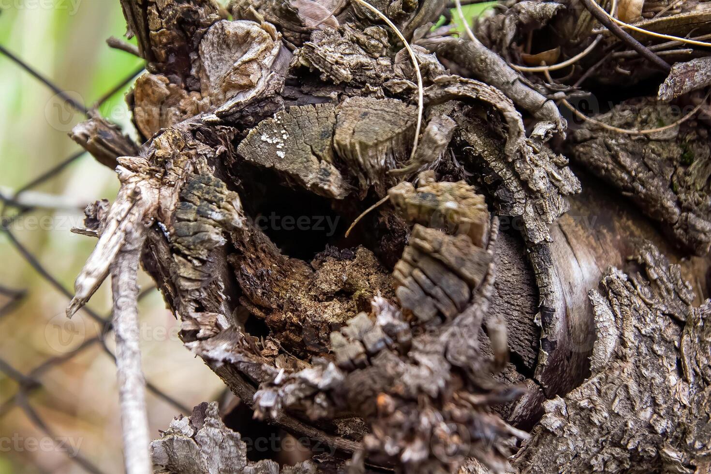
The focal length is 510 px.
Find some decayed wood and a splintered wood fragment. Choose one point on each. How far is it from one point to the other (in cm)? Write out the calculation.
Decayed wood: pixel (103, 140), depth ~ 22.2 cm
Splintered wood fragment: pixel (497, 77), depth ~ 20.6 cm
Offset in the image plane ~ 16.8 cm
Depth offset = 22.2 - 20.6 = 1.6 cm
Straight-line distance = sqrt(offset in the image plane**2 + depth offset**2) = sqrt(16.8**2 + 1.6**2) = 16.9 cm
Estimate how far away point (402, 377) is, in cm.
13.1
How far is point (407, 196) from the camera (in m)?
0.15
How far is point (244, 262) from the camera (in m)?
0.18
